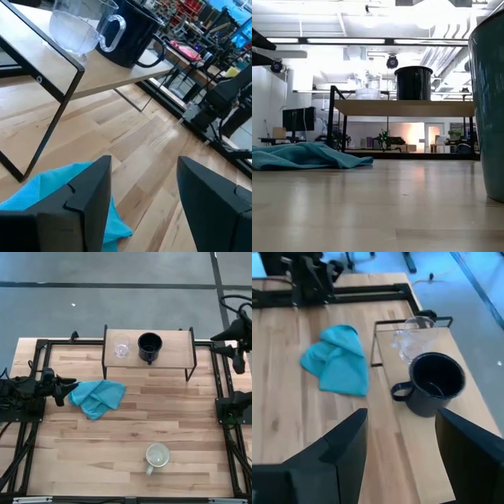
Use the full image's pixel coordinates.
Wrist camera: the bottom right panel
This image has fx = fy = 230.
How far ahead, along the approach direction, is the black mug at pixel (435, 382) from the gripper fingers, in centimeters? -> 34.0
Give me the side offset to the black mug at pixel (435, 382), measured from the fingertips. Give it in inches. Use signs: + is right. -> 3.8
